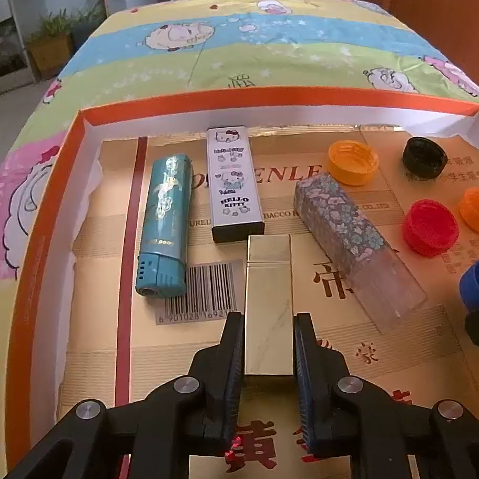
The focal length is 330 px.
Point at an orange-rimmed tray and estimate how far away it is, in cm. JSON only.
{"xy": [51, 215], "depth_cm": 13.5}
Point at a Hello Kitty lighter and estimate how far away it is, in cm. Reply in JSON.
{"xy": [234, 186], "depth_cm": 16.2}
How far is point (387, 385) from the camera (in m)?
0.116
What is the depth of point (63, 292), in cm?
13.3
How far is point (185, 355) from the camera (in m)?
0.123
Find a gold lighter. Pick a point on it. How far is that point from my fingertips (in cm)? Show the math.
Where the fingertips would meet: pixel (271, 322), depth ≈ 13.1 cm
Gold lighter: pixel (269, 294), depth ≈ 12.2 cm
Ahead = object depth − fingertip depth = 12.2 − 13.1 = -0.9 cm
Right of the fingertips ≈ 0.0 cm
Down from the fingertips ≈ -1.3 cm
Straight-line distance = √(ahead² + right² + down²) = √((-0.9)² + 0.0² + (-1.3)²) = 1.6 cm
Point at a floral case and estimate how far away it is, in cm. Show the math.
Pixel: (354, 241)
Edge pixels: (334, 264), (378, 231)
Size in the image = √((378 − 334)² + (264 − 231)²) = 55 px
Actual size ≈ 2.5 cm
Depth = focal length × actual size / size in the image = 330 × 2.5 / 55 = 15.0 cm
